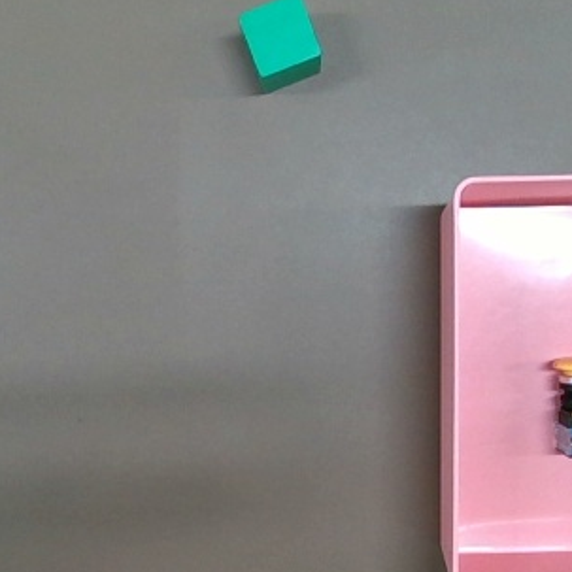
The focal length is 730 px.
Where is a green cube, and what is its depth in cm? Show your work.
Pixel: (280, 38)
Edges: (268, 3), (296, 81)
Size in pixels = sqrt((296 - 268)**2 + (81 - 3)**2) = 83 px
Physical size ~ 5.9 cm
Distance = focal length * physical size / size in pixels = 730 * 5.9 / 83 = 51.9 cm
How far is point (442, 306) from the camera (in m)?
0.60
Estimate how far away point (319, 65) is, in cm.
56.5
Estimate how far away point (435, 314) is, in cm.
61.1
